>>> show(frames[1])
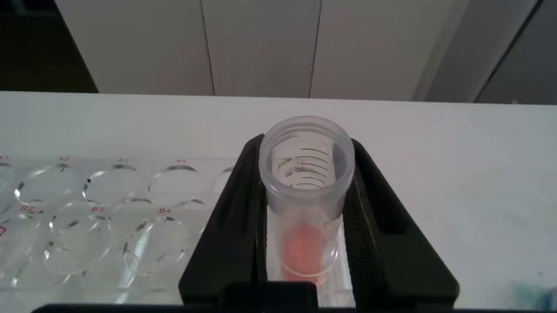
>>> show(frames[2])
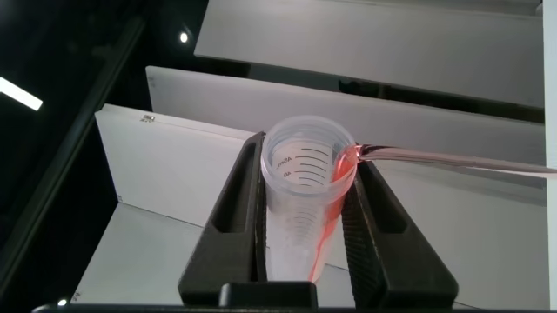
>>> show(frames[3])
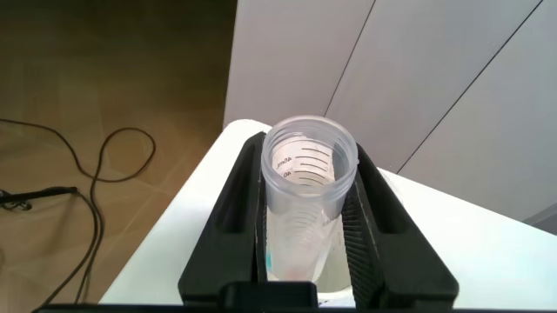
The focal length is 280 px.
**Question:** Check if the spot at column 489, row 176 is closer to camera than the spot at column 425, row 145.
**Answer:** yes

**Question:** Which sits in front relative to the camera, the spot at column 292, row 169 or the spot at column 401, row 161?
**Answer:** the spot at column 292, row 169

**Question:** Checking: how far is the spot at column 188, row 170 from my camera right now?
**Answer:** approx. 120.4 cm

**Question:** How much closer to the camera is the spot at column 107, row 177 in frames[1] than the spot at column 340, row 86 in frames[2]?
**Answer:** 124.3 cm

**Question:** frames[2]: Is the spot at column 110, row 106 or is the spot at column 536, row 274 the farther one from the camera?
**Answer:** the spot at column 110, row 106

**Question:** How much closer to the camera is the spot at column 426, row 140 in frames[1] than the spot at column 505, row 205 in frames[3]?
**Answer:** 62.6 cm

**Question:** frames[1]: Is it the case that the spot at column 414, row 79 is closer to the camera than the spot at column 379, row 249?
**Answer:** no

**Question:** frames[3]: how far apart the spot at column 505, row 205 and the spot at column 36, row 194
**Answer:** approx. 155.8 cm

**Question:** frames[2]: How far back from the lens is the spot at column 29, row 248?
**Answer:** approx. 253.2 cm

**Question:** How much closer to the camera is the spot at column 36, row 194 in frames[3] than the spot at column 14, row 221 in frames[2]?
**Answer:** 147.8 cm

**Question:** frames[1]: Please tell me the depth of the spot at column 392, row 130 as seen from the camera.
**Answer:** approx. 29.9 cm

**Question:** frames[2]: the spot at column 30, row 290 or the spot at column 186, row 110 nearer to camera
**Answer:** the spot at column 186, row 110

